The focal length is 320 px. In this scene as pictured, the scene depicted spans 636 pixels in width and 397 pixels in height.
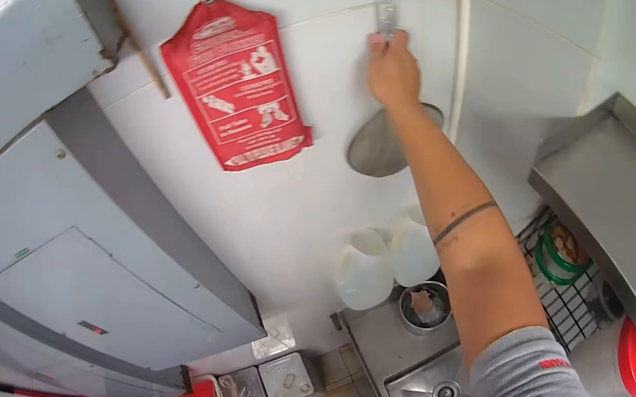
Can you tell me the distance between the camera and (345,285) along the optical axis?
863 millimetres

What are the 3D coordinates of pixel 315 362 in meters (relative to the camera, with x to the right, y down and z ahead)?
(-0.011, 1.010, 1.745)

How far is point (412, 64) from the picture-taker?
42.2cm

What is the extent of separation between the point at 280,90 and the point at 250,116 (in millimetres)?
60

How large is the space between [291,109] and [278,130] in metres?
0.04

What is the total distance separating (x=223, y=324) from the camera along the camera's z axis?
659 mm

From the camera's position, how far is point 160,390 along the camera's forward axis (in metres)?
0.96

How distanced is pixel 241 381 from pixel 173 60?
5.130ft

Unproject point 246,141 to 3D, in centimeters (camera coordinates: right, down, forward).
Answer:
(-11.1, -8.7, 47.1)

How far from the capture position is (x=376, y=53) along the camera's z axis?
1.397 feet

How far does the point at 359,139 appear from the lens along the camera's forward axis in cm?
57.2

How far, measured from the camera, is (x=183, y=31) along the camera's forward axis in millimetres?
329

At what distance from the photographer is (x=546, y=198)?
0.37 meters

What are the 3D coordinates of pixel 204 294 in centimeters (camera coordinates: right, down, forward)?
(-21.8, 18.5, 55.6)

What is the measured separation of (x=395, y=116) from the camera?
40.3 cm

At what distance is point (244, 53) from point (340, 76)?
0.17 meters

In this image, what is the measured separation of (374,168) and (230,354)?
1.32 m
